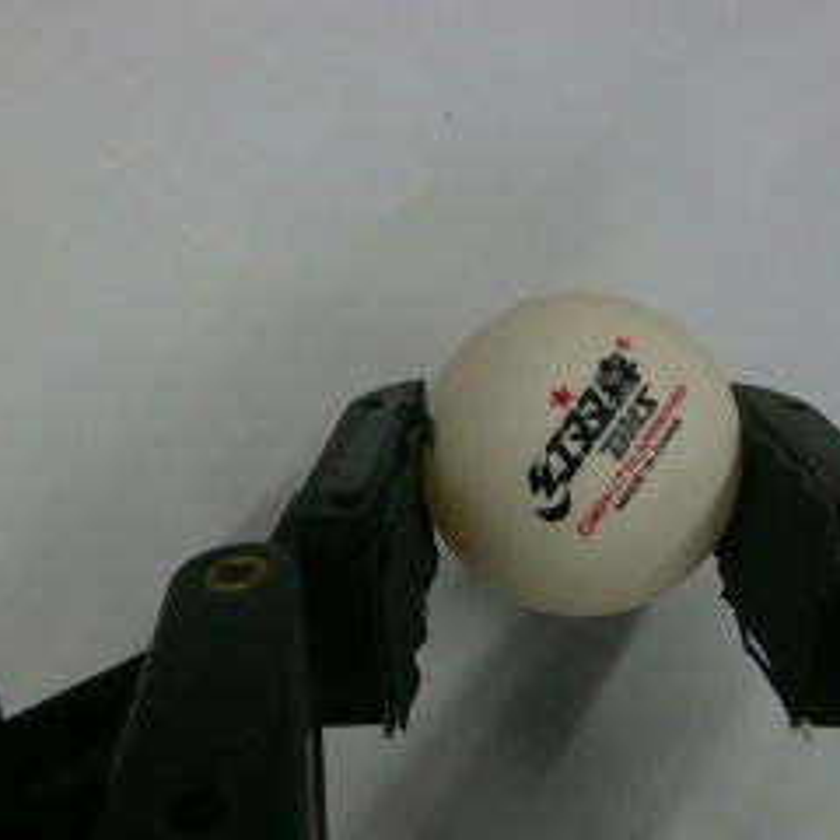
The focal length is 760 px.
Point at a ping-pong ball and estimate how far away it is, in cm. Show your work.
Location: (582, 456)
Opposite edges: (582, 295), (582, 614)
Size in pixels = 614 − 295 = 319 px
Real size ≈ 3.1 cm
Depth = focal length × real size / size in pixels = 760 × 3.1 / 319 = 7.4 cm
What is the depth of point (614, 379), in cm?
6.9
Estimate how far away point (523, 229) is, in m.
0.148
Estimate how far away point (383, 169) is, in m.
0.153
